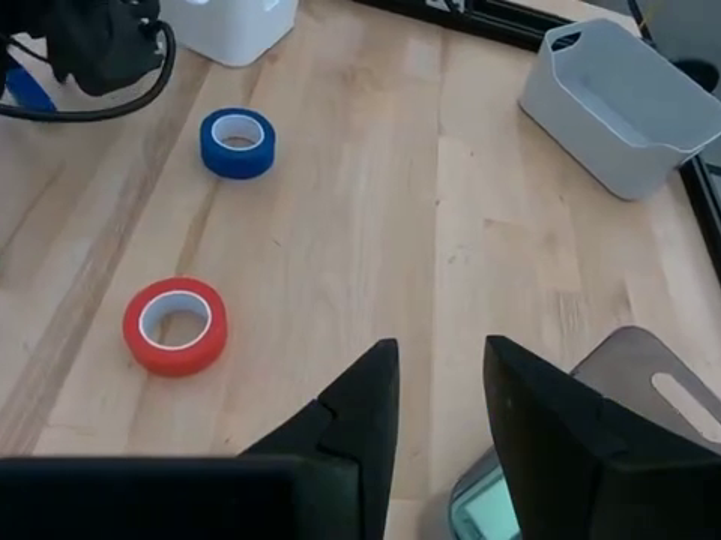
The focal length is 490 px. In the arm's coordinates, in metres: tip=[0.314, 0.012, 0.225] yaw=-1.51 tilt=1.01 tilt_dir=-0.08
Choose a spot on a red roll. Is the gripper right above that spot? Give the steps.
Red roll: at (177, 293)
Going straight down, the gripper lands at: (325, 526)
Gap right in the image ≈ -0.111 m
Gap up in the image ≈ 0.127 m
Image right, in the arm's axes = (cos(yaw), sin(yaw)) = (cos(-1.51), sin(-1.51)) = (0.061, -0.998)
Image up, in the arm's axes = (-sin(yaw), cos(yaw)) = (0.998, 0.061)
Move = gap right · image right + gap up · image up = -0.111 · (0.061, -0.998) + 0.127 · (0.998, 0.061) = (0.120, 0.119) m
Target = tip + move = (0.314, 0.012) + (0.120, 0.119) = (0.434, 0.131) m
Distance to move = √(0.120² + 0.119²) = 0.169 m
Lined up (within 0.02 m)? 0.169 ≥ 0.02, so no
